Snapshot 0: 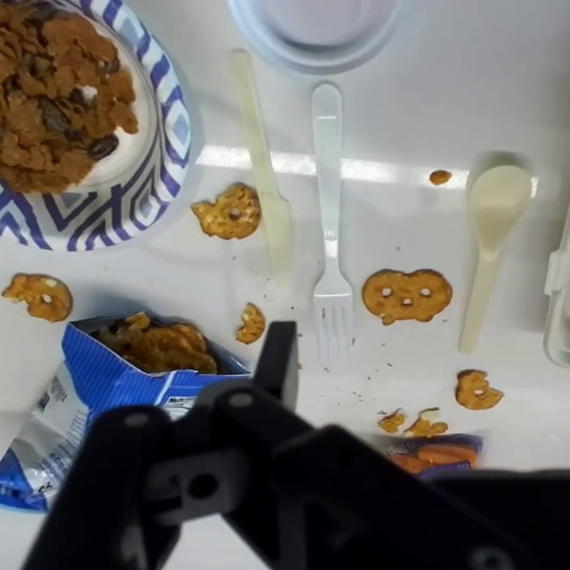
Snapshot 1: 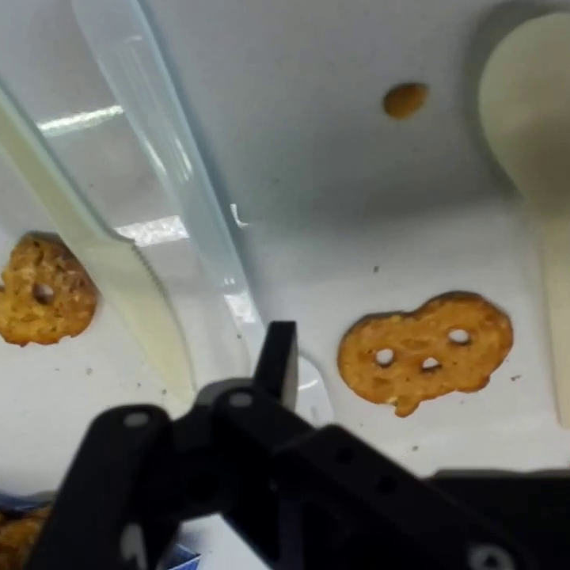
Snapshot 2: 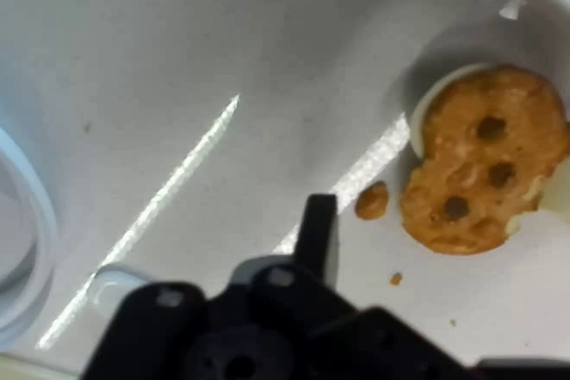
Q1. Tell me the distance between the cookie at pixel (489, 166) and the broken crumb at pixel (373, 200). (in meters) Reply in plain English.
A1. Around 0.036 m.

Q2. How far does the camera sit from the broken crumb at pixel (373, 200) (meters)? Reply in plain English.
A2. Somewhere near 0.185 m.

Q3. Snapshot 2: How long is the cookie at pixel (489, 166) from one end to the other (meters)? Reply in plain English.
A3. Estimated 0.059 m.

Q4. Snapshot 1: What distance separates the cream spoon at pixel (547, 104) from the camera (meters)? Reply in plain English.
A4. Roughly 0.167 m.

